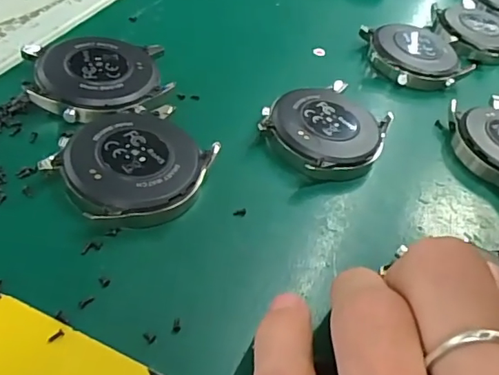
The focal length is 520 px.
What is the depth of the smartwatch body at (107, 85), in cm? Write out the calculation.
Endpoints: (24, 92), (174, 82)
Physical span ≈ 5.8 cm
Apparent span = √((174 − 24)² + (92 − 82)²) = 150 px
Distance from the camera = focal length × physical span ÷ apparent span = 520 × 5.8 ÷ 150 = 20.1 cm
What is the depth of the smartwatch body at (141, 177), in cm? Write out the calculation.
Endpoints: (38, 164), (211, 164)
Physical span ≈ 5.8 cm
Apparent span = 211 − 38 = 173 px
Distance from the camera = focal length × physical span ÷ apparent span = 520 × 5.8 ÷ 173 = 17.4 cm
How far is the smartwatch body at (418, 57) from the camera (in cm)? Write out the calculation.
Endpoints: (365, 40), (476, 64)
Physical span ≈ 5.7 cm
Apparent span = √((476 − 365)² + (64 − 40)²) = 114 px
Distance from the camera = focal length × physical span ÷ apparent span = 520 × 5.7 ÷ 114 = 26.0 cm
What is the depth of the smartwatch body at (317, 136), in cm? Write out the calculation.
Endpoints: (264, 107), (367, 172)
Physical span ≈ 4.8 cm
Apparent span = √((367 − 264)² + (172 − 107)²) = 122 px
Distance from the camera = focal length × physical span ÷ apparent span = 520 × 4.8 ÷ 122 = 20.5 cm
